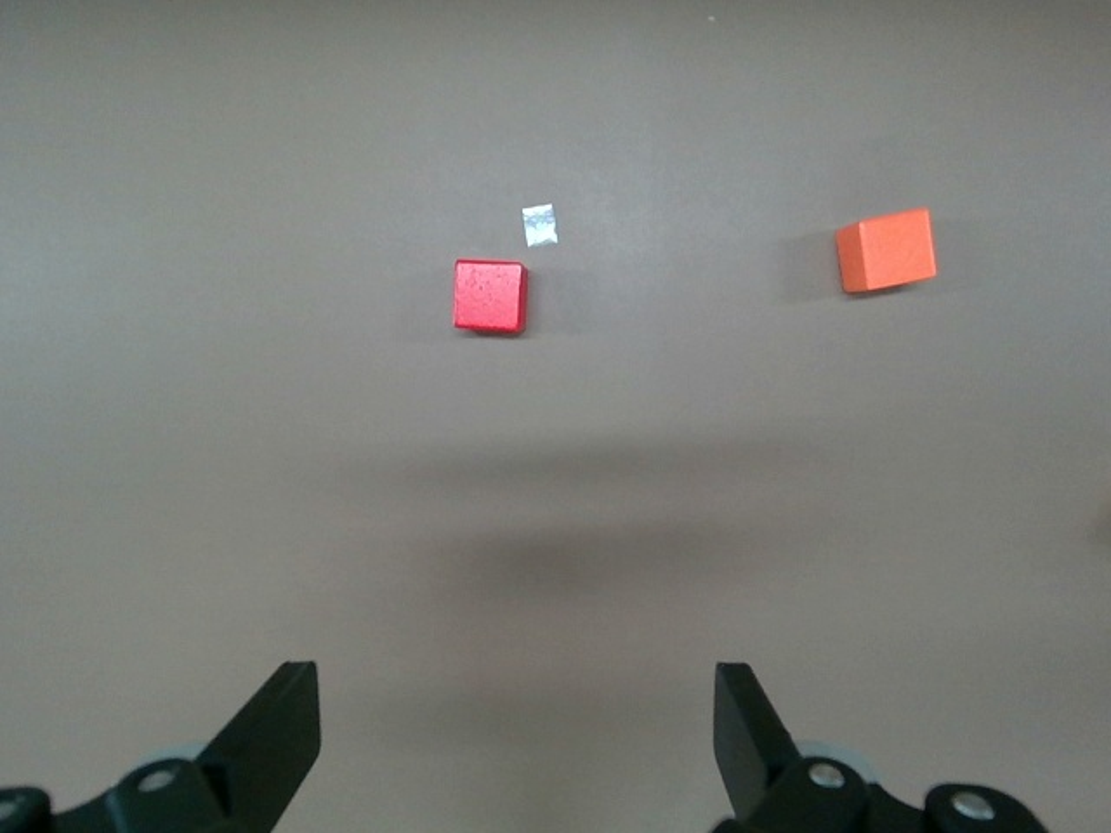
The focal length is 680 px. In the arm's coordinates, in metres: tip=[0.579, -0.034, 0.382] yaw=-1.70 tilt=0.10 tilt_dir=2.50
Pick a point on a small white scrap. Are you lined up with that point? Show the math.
Small white scrap: pixel (539, 217)
Spot straight below the gripper: (572, 416)
Error right in the picture: about -0.024 m
Error up in the picture: about 0.156 m
Picture right, in the arm's axes = (cos(yaw), sin(yaw)) = (cos(-1.70), sin(-1.70)) = (-0.129, -0.992)
Picture up, in the arm's axes = (-sin(yaw), cos(yaw)) = (0.992, -0.129)
Move = error right * picture right + error up * picture up = -0.024 * (-0.129, -0.992) + 0.156 * (0.992, -0.129) = (0.158, 0.004) m
Target = tip + move = (0.579, -0.034) + (0.158, 0.004) = (0.737, -0.030) m
Distance to move = sqrt(0.158^2 + 0.004^2) = 0.158 m
Lined up (within 0.02 m)? 0.158 >= 0.02, so no
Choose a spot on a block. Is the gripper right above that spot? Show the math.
Block: pixel (886, 252)
Spot straight below the gripper: (572, 416)
Error right in the picture: about 0.227 m
Error up in the picture: about 0.122 m
Picture right, in the arm's axes = (cos(yaw), sin(yaw)) = (cos(-1.70), sin(-1.70)) = (-0.129, -0.992)
Picture up, in the arm's axes = (-sin(yaw), cos(yaw)) = (0.992, -0.129)
Move = error right * picture right + error up * picture up = 0.227 * (-0.129, -0.992) + 0.122 * (0.992, -0.129) = (0.092, -0.241) m
Target = tip + move = (0.579, -0.034) + (0.092, -0.241) = (0.671, -0.275) m
Distance to move = sqrt(0.092^2 + (-0.241)^2) = 0.258 m
Lined up (within 0.02 m)? 0.258 >= 0.02, so no
